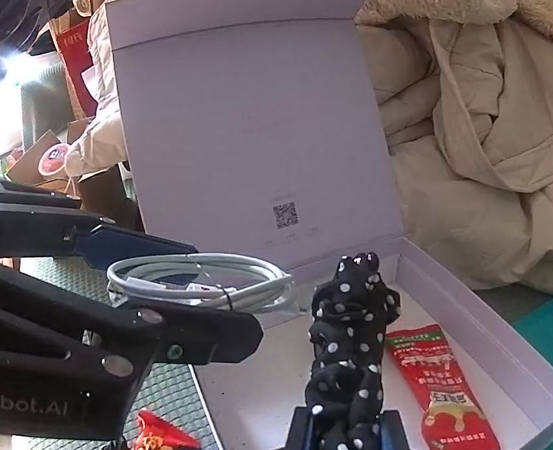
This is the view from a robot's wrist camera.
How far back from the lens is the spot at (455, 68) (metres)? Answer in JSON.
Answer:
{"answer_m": 0.318}
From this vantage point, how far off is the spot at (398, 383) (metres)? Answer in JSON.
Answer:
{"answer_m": 0.267}
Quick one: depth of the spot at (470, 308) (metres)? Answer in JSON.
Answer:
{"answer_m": 0.280}
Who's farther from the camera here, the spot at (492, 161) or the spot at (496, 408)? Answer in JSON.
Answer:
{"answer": "spot at (492, 161)"}
